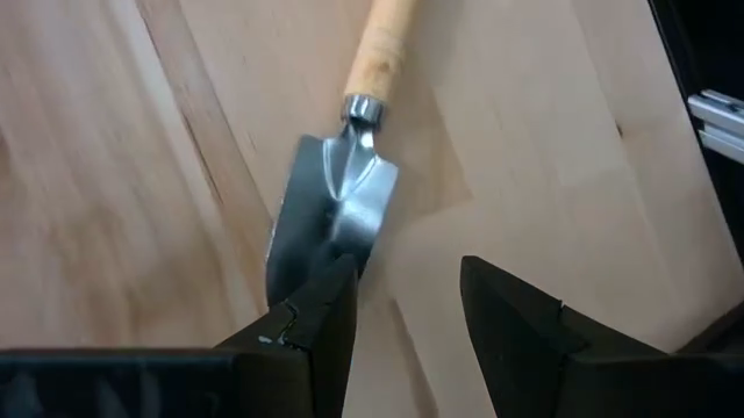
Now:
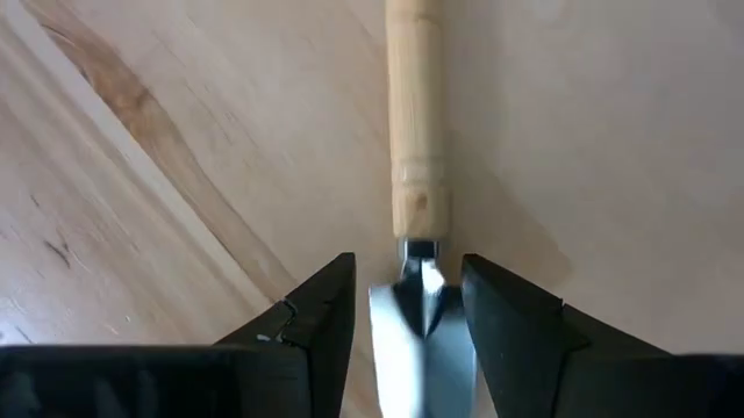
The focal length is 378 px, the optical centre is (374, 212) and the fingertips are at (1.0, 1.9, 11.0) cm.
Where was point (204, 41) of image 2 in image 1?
out of view
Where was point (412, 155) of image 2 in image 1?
[387, 27]
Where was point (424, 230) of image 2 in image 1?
[378, 91]
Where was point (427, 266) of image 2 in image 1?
[363, 138]
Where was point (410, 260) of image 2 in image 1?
[350, 125]
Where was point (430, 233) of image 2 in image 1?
[382, 97]
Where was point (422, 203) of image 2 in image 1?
[385, 68]
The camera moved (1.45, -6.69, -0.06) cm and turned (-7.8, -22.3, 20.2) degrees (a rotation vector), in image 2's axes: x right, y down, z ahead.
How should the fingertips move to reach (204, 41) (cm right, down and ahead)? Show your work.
Same point in image 1: out of view, so can't triangulate
Estimated depth: about 13.8 cm
Right of the camera = (x - centre x) * depth / focal length = (204 - 374) * 13.8 / 378 = -6.2 cm
Down from the camera = (y - centre y) * depth / focal length = (41 - 212) * 13.8 / 378 = -6.2 cm
Offset = (right, down, depth) - fingertips = (-6.2, -6.2, 13.8) - (1.0, 1.9, 11.0) = (-7.2, -8.1, 2.8) cm
Between the fingers? no
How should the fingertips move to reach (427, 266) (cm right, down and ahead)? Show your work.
Same point in image 1: (363, 138)
Lens distortion: small
With the camera's turn undone = (363, 138) rotated by (7.8, 22.3, -20.2) degrees = (478, 60)
Shift in y = 60 - 266 = -206 px
Pixels from centre = 60 - 212 = -152 px
Depth = (focal length * move down - pixels from centre * move ahead) / shift = (378 * (-6.69) - (-152) * (-0.06)) / (-206) = (-2528.82 - 9.12) / (-206) = -2537.94 / (-206) = 12.3 cm
Right of the camera = (x - centre x) * depth / focal length = (427 - 374) * 12.3 / 378 = 1.7 cm
Down from the camera = (y - centre y) * depth / focal length = (266 - 212) * 12.3 / 378 = 1.8 cm
Offset = (right, down, depth) - fingertips = (1.7, 1.8, 12.3) - (1.0, 1.9, 11.0) = (0.7, -0.1, 1.3) cm
Between the fingers? maybe
